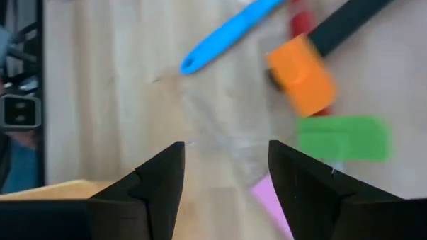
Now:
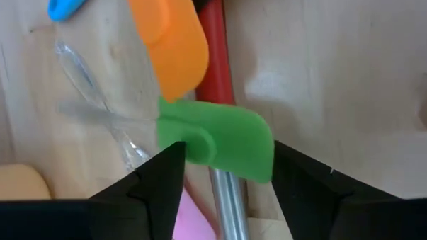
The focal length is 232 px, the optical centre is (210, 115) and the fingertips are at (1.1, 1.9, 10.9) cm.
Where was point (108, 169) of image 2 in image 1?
[218, 181]
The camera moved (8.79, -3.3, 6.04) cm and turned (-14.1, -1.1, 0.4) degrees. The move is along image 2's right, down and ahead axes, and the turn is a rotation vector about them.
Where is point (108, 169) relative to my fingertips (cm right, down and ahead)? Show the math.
Same point in image 1: (218, 181)
Lens distortion: small
Corrected for the turn = (218, 181) rotated by (14.1, 1.1, -0.4) degrees = (222, 122)
Disparity in x = 222 - 108 = 114 px
Pixels from centre = 222 - 210 = 12 px
Depth = (focal length × move right - pixels from centre × move ahead) / disparity = (232 × 8.79 - 12 × 6.04) / 114 = (2039.28 - 72.48) / 114 = 1966.8 / 114 = 17.3 cm
Right of the camera = (x - centre x) × depth / focal length = (108 - 210) × 17.3 / 232 = -7.6 cm
Down from the camera = (y - centre y) × depth / focal length = (169 - 115) × 17.3 / 232 = 4.0 cm
From the fingertips = (right, down, depth) - fingertips = (-7.6, 4.0, 17.3) - (1.1, 1.9, 10.9) = (-8.7, 2.1, 6.4) cm
Would the fingertips close on that exact spot? no
